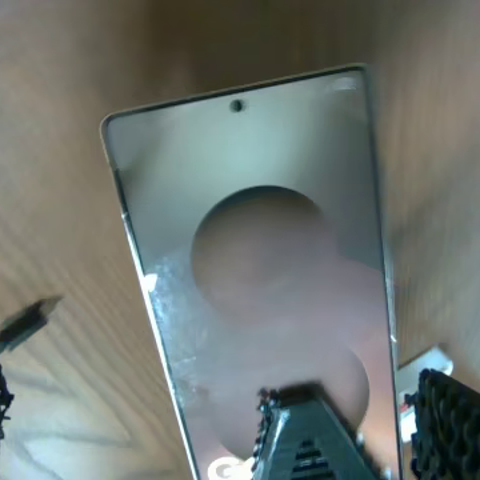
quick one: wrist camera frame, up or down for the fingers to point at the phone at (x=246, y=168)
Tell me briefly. Direction: up.
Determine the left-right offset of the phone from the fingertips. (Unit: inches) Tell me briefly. Approximately 0.3 inches right.
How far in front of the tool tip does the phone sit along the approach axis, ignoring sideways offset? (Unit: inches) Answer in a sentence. I'd say 1.9 inches.
